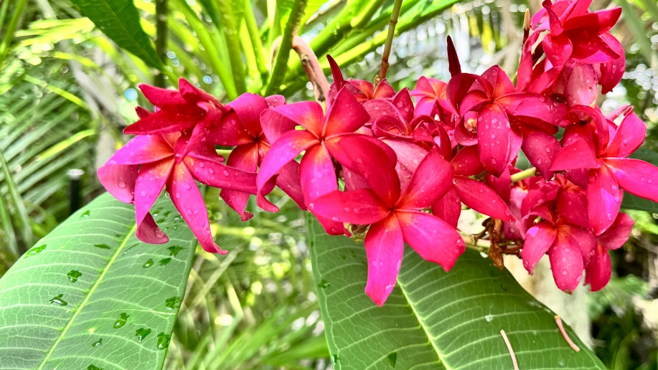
How far does the plumeria flower cluster at (421, 156) sit from pixel (605, 205)?
A: 432 mm B: 214 mm C: 52 mm D: 106 mm

D: 106 mm

How far off is the red plumeria flower at (398, 221) from whoever took this picture?
A: 59 mm B: 102 mm C: 306 mm D: 177 mm

C: 306 mm

What distance separates the red plumeria flower at (398, 221) from pixel (293, 155)?
A: 29 mm B: 124 mm C: 254 mm D: 60 mm

D: 60 mm

Who is nearer to the camera, pixel (605, 205) or pixel (506, 340)?
A: pixel (506, 340) B: pixel (605, 205)

B: pixel (605, 205)

How much distance separates the camera from the plumeria flower cluster?
A: 854 mm B: 610 mm C: 435 mm D: 311 mm

D: 311 mm

closest to cam between pixel (293, 155) and pixel (572, 67)?
A: pixel (572, 67) B: pixel (293, 155)

B: pixel (293, 155)

Pixel (506, 340) and pixel (572, 67): distance?
A: 310 mm B: 178 mm C: 102 mm

B: 178 mm

